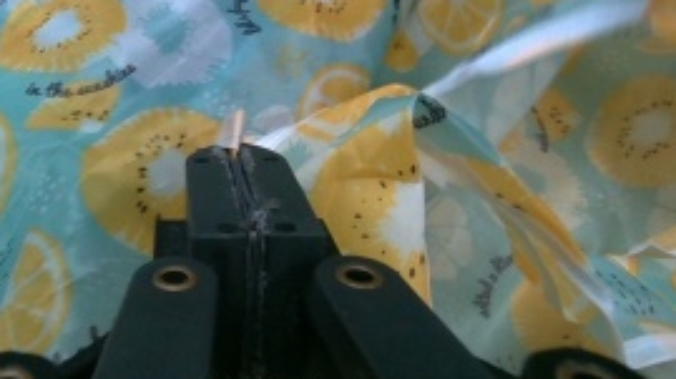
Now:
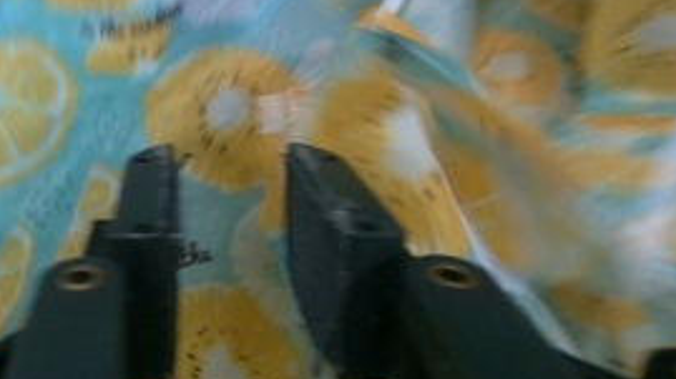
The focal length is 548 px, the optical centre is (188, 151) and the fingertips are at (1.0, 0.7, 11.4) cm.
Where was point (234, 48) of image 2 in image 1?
[182, 111]
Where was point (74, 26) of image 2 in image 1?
[22, 88]
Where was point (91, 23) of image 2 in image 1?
[39, 86]
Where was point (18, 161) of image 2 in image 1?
out of view
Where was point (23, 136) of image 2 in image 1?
out of view
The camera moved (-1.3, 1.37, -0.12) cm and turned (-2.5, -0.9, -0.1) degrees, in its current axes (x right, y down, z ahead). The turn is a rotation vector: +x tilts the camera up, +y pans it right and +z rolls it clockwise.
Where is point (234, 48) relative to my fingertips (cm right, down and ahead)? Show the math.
In image 1: (182, 111)
Lens distortion: small
Corrected for the turn = (182, 111) rotated by (2.5, 0.9, 0.1) degrees = (191, 87)
Disparity in x = 191 − 234 = -43 px
Pixels from centre = 191 − 188 = 3 px
Depth = (focal length × move right − pixels from centre × move ahead) ÷ disparity = (548 × (-1.3) − 3 × (-0.12)) ÷ (-43) = (-712.4 − (-0.36)) ÷ (-43) = -712.04 ÷ (-43) = 16.6 cm
Right of the camera = (x − centre x) × depth ÷ focal length = (234 − 188) × 16.6 ÷ 548 = 1.4 cm
Down from the camera = (y − centre y) × depth ÷ focal length = (48 − 151) × 16.6 ÷ 548 = -3.1 cm
Offset = (right, down, depth) − fingertips = (1.4, -3.1, 16.6) − (1.0, 0.7, 11.4) = (0.4, -3.8, 5.2) cm
Would the fingertips close on that exact spot? no
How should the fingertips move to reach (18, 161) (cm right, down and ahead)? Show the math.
In image 1: out of view, so can't triangulate
Depth by eye ≈ 16.3 cm
Right of the camera = (x − centre x) × depth ÷ focal length = (18 − 188) × 16.3 ÷ 548 = -5.1 cm
Down from the camera = (y − centre y) × depth ÷ focal length = (161 − 151) × 16.3 ÷ 548 = 0.3 cm
Offset = (right, down, depth) − fingertips = (-5.1, 0.3, 16.3) − (1.0, 0.7, 11.4) = (-6.1, -0.4, 4.9) cm
Would the fingertips close on that exact spot? no
